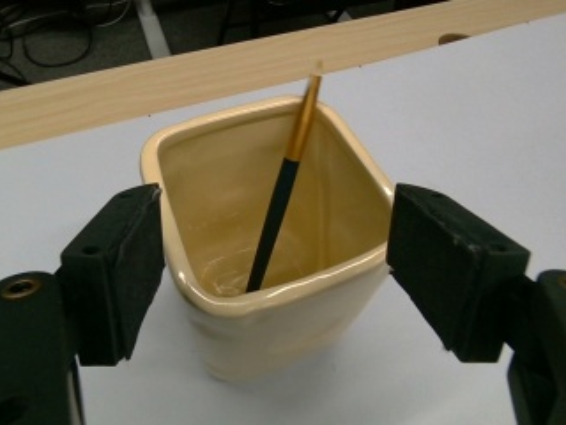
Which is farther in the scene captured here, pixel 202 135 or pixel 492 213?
pixel 492 213

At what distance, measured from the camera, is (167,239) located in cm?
12.2

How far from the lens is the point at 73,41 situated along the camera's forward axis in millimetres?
1358

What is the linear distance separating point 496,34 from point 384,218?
14.70 inches

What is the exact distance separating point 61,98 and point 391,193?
327mm

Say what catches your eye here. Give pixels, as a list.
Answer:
- cup (273, 268)

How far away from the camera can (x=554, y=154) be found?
32.1 centimetres

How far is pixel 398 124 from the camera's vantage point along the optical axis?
32.3cm

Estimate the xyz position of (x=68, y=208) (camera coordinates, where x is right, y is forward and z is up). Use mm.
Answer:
(-146, 248, 3)

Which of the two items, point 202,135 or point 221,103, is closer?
point 202,135

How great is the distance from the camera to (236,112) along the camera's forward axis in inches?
6.09

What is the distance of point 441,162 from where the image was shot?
0.303 metres

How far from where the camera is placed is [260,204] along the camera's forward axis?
20.5cm

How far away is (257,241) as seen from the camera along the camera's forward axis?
22.5 centimetres

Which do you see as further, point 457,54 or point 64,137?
point 457,54

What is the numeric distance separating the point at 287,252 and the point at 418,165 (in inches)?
5.18

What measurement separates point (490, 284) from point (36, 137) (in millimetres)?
346

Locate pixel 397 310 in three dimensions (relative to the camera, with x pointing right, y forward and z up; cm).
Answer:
(6.6, 23.0, -5.8)
